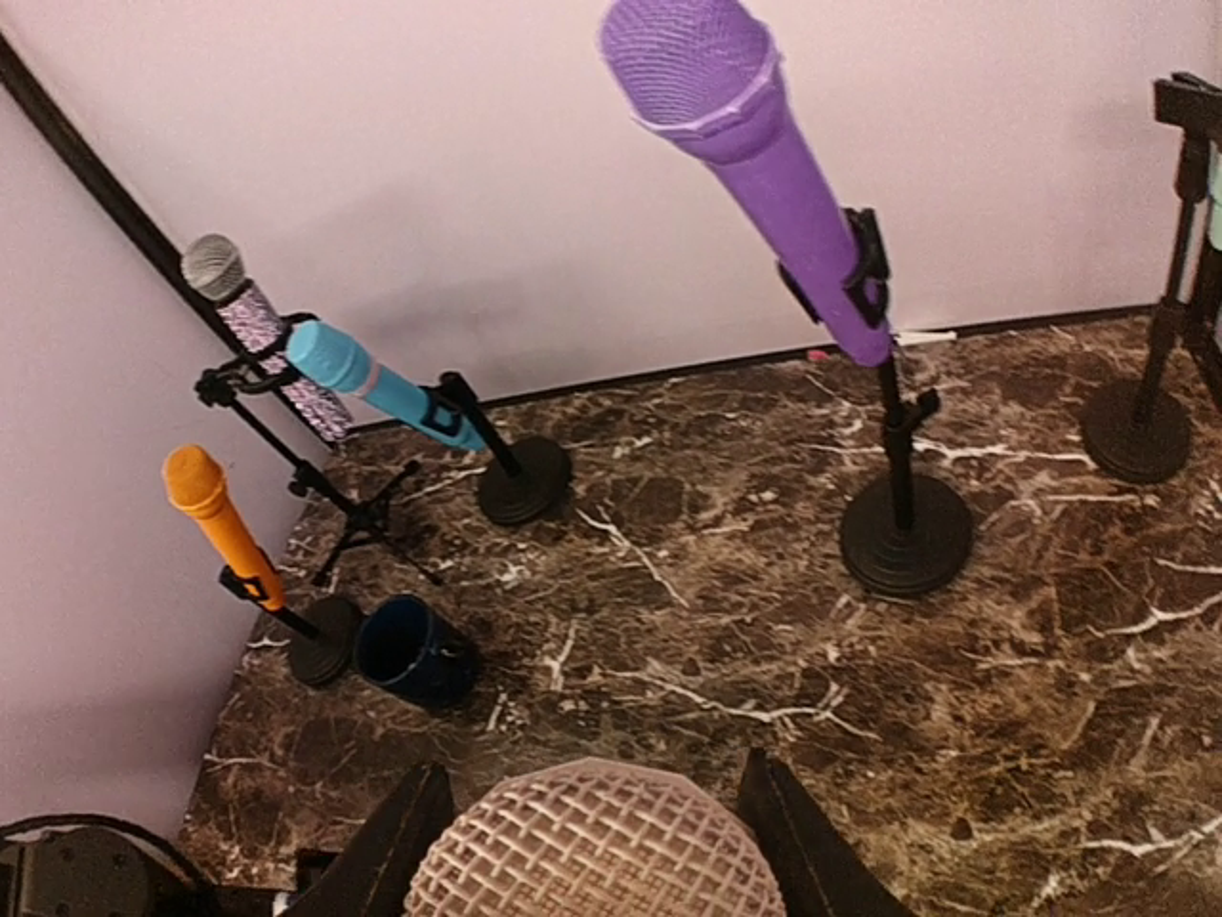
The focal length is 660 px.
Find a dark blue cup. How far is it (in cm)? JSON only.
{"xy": [405, 631], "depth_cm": 58.1}
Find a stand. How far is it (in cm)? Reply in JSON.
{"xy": [905, 530], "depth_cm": 47.6}
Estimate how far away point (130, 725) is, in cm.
62.1
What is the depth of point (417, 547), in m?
0.730
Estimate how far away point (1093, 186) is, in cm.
44.4
